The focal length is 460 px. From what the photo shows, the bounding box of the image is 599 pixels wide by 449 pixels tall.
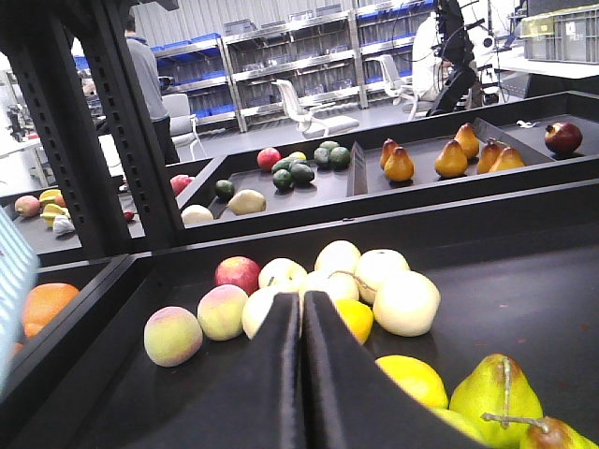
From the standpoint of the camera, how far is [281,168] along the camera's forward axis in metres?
1.429

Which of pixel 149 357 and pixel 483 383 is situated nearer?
pixel 483 383

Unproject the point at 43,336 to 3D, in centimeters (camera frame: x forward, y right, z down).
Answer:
(64.4, -34.8, 17.1)

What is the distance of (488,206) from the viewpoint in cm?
77.8

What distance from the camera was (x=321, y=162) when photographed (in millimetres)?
1455

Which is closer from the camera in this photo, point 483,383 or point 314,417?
point 314,417

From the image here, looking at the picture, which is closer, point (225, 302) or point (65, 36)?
point (225, 302)

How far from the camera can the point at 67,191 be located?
0.865 metres

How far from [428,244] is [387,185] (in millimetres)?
387

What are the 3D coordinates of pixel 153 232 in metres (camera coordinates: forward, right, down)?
(0.874, -0.270, 0.039)

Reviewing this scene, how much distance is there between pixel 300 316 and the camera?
105mm

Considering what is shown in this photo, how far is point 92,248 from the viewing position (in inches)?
35.58

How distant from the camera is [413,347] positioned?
1.850 feet

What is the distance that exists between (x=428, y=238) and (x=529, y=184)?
0.783 feet

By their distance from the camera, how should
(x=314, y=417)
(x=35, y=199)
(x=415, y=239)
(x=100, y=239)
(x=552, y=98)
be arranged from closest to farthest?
1. (x=314, y=417)
2. (x=415, y=239)
3. (x=100, y=239)
4. (x=552, y=98)
5. (x=35, y=199)

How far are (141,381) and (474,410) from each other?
426 mm

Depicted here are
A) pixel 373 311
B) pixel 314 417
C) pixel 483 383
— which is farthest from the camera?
pixel 373 311

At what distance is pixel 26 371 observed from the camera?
557mm

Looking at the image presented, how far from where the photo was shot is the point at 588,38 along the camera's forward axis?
1959mm

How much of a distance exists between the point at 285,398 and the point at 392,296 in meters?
0.517

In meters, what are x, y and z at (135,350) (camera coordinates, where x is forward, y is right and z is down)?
(0.695, -0.240, 0.206)

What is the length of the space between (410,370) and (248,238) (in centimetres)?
44.7

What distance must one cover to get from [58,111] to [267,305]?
54.6cm
